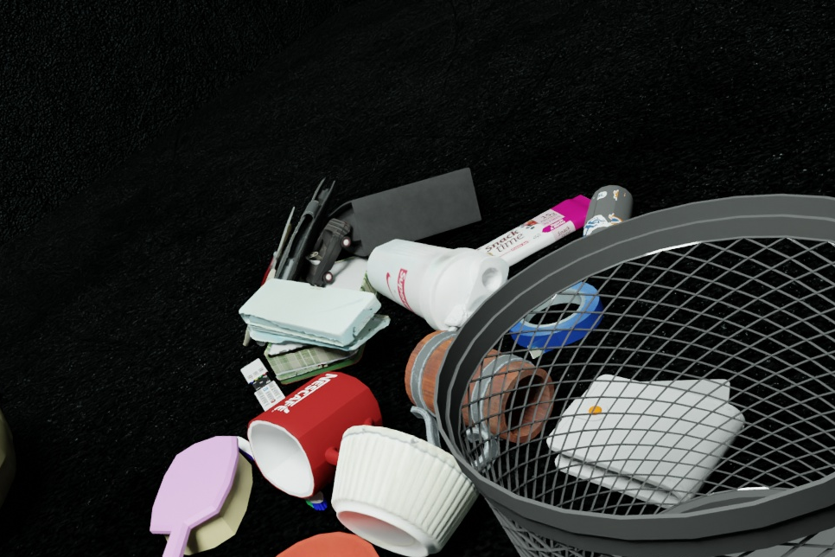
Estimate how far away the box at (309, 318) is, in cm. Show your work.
Endpoints: (240, 308), (374, 319)
Physical size ≈ 15.4 cm
Apparent size = √((374 - 240)² + (319 - 308)²) = 134 px
Focal length ≈ 790 px
Distance = focal length · physical size / apparent size = 790 · 15.4 / 134 = 90.8 cm
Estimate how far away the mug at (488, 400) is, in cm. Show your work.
Endpoints: (426, 335), (534, 439)
Physical size ≈ 13.2 cm
Apparent size = √((534 - 426)² + (439 - 335)²) = 150 px
Distance = focal length · physical size / apparent size = 790 · 13.2 / 150 = 69.5 cm
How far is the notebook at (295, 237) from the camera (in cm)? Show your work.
Endpoints: (319, 181), (280, 279)
Physical size ≈ 14.5 cm
Apparent size = √((319 - 280)² + (279 - 181)²) = 105 px
Distance = focal length · physical size / apparent size = 790 · 14.5 / 105 = 109.1 cm
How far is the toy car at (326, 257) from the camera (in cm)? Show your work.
Endpoints: (344, 221), (311, 284)
Physical size ≈ 9.2 cm
Apparent size = √((344 - 311)² + (284 - 221)²) = 71 px
Distance = focal length · physical size / apparent size = 790 · 9.2 / 71 = 102.4 cm
